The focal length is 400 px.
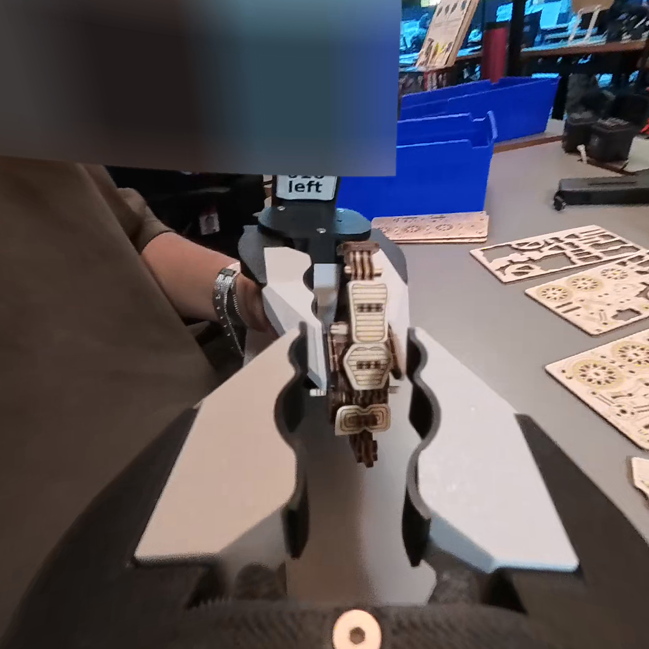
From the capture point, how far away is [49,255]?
261 millimetres

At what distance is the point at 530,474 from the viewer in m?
0.071

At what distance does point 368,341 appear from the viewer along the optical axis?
149mm

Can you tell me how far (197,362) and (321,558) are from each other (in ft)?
0.645

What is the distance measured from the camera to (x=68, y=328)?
0.833 ft

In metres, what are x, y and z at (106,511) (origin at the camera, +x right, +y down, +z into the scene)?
(-0.038, 0.033, 0.070)

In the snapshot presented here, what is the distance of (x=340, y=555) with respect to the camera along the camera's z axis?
20.4 centimetres

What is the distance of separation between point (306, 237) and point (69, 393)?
0.528ft

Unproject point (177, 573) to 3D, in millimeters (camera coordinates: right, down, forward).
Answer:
(-22, 39, 59)

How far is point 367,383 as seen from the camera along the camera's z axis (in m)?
0.152

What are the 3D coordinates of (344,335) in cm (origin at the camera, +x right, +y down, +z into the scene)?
(0.9, 0.6, 15.8)

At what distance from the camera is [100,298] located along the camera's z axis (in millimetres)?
286

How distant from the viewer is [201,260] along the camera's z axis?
40.6 centimetres

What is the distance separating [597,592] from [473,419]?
40 mm

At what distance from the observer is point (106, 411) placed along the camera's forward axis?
0.244 meters
